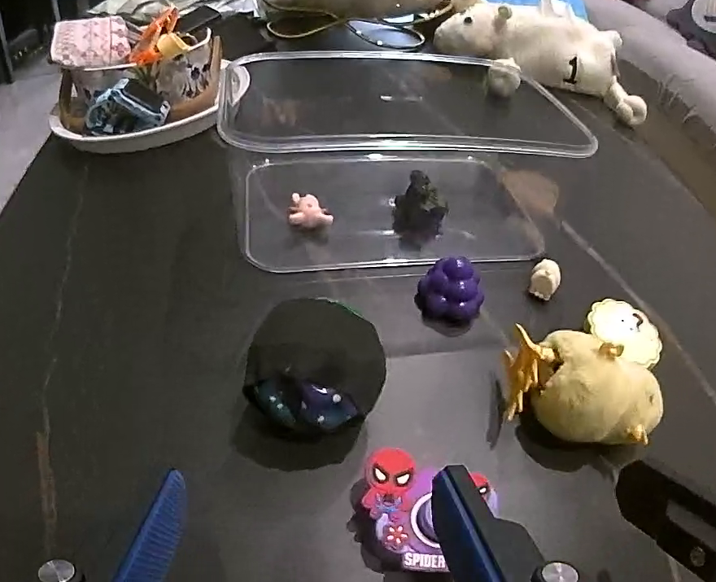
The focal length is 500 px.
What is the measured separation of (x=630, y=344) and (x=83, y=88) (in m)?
0.525

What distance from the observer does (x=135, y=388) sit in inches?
10.04

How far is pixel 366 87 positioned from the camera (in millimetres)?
388

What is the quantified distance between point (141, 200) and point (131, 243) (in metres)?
0.055

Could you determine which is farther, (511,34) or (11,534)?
(511,34)

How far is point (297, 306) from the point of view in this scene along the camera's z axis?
0.227m

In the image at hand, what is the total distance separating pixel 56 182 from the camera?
1.296ft

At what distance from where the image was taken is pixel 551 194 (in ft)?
1.053

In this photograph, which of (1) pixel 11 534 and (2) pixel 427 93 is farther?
(2) pixel 427 93

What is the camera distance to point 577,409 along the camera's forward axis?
228 millimetres

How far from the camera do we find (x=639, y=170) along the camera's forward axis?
502 mm

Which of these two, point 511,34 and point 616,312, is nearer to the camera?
point 616,312

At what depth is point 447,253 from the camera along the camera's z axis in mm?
338

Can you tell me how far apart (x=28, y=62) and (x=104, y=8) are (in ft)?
6.657

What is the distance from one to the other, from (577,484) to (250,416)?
7.05 inches

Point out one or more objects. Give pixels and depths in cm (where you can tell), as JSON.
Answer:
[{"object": "yellow chick plush", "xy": [591, 388], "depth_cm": 22.5}, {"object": "white plush", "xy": [542, 49], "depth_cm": 59.7}, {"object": "small white toy", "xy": [546, 278], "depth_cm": 32.0}, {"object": "patterned basket", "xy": [194, 76], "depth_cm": 45.6}, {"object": "clear plastic bin", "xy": [387, 106]}, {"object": "pink toy", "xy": [310, 212], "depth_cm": 29.7}]

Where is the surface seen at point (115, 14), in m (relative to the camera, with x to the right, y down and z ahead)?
(-0.279, -0.347, 0.493)

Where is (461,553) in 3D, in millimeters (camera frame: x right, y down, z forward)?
(22, 51, 88)
